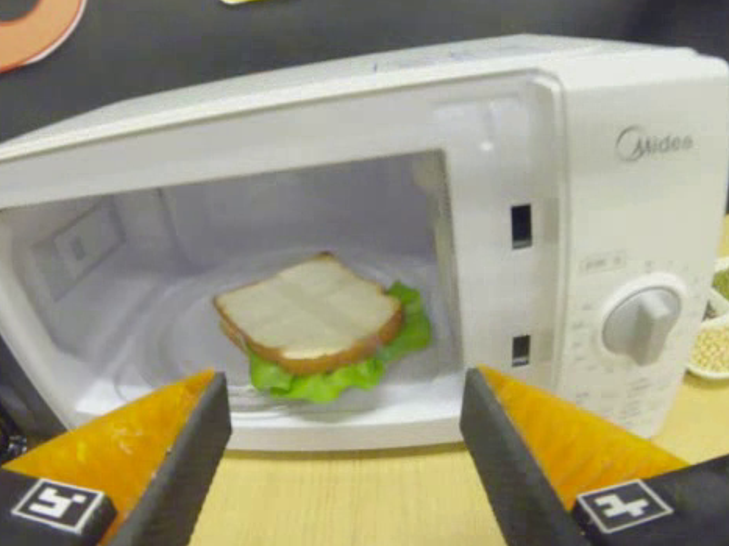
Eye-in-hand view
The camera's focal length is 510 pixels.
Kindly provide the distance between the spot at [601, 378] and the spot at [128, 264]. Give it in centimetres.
42.1 centimetres
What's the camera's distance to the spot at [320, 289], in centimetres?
37.8 centimetres
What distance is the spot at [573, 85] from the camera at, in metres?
0.159 metres
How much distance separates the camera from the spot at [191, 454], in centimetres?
11.4 centimetres
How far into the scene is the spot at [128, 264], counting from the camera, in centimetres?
45.3 centimetres
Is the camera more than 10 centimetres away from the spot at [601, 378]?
yes
